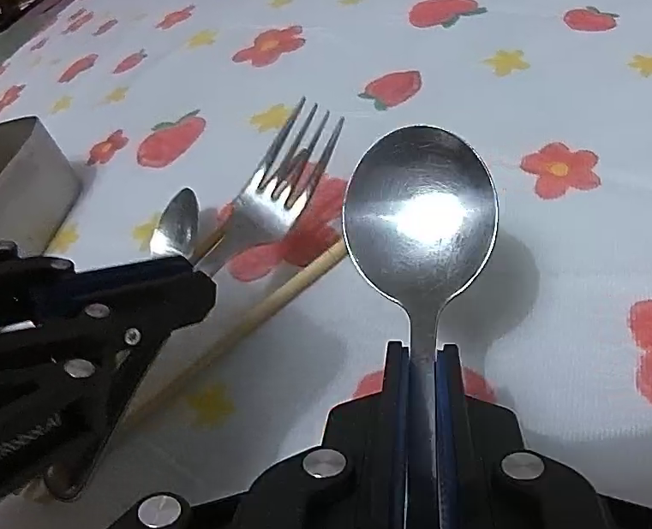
Question: What distance separates the spot at column 463, row 420 from the camera (millimetres)?
Answer: Around 91 mm.

Question: Is the spot at column 128, row 254 or is the spot at column 273, row 267 the farther one from the camera?
Answer: The spot at column 128, row 254.

Question: Estimate the distance between the camera and the spot at column 496, row 138. Report lengths in millimetres.
Answer: Around 230 mm.

Question: How far is the spot at column 463, row 420 from the spot at column 496, row 138 (millimetres)?
Answer: Around 172 mm.

Question: Order the spot at column 342, row 508 and the spot at column 207, row 329 by distance to the camera: which is closest?
Answer: The spot at column 342, row 508.

Question: If I'm looking through this camera, how far away is the spot at column 409, row 377 (millimetres)?
Answer: Around 109 mm.

Question: Tell me the distance between the spot at column 207, row 329 and the spot at column 128, row 254. Report lengths in millimetres.
Answer: Around 79 mm.

